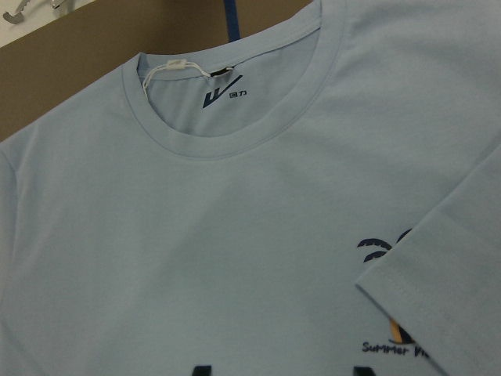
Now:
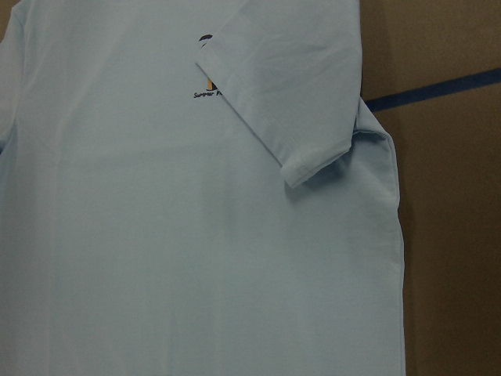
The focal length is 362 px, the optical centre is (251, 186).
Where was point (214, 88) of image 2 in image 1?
[406, 341]
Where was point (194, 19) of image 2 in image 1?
[342, 207]
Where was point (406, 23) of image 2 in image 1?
out of view
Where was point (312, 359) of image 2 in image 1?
out of view
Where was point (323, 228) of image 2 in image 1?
out of view
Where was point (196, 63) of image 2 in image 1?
[358, 285]
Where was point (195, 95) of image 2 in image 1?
[365, 346]
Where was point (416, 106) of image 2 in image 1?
out of view
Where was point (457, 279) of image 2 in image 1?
out of view
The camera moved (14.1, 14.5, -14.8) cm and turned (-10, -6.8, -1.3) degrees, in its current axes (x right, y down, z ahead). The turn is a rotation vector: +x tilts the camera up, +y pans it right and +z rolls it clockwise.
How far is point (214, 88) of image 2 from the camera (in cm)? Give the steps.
Match in image 1: (406, 341)
Lens distortion: small
With the camera's turn undone = (406, 341) rotated by (10, 6.8, 1.3) degrees = (446, 281)
Disparity in x = 446 - 214 = 232 px
Pixels from centre = 446 - 251 = 195 px
Depth = (focal length × move right - pixels from centre × move ahead) / disparity = (362 × 14.1 - 195 × (-14.8)) / 232 = (5104.2 - (-2886)) / 232 = 7990.2 / 232 = 34.4 cm
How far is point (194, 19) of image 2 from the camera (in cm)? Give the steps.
Match in image 1: (342, 207)
Lens distortion: small
With the camera's turn undone = (342, 207) rotated by (10, 6.8, 1.3) degrees = (390, 146)
Disparity in x = 390 - 194 = 196 px
Pixels from centre = 390 - 251 = 139 px
Depth = (focal length × move right - pixels from centre × move ahead) / disparity = (362 × 14.1 - 139 × (-14.8)) / 196 = (5104.2 - (-2057.2)) / 196 = 7161.4 / 196 = 36.5 cm
